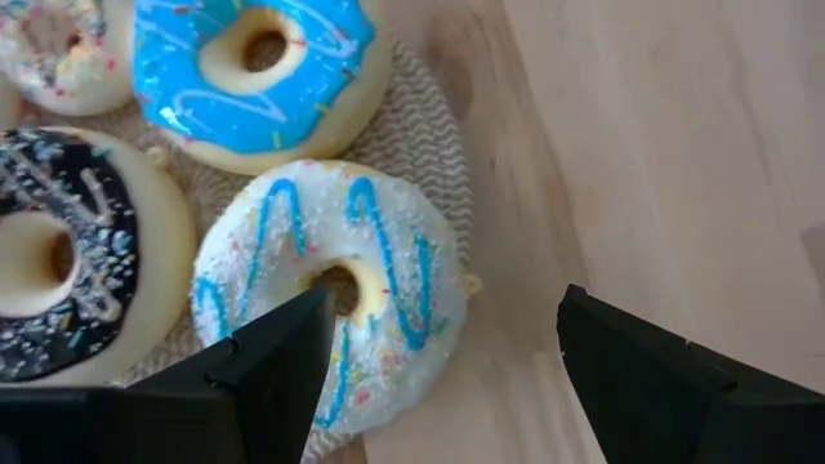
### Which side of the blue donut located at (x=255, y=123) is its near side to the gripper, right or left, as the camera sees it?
right

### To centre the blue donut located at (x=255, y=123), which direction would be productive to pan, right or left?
left

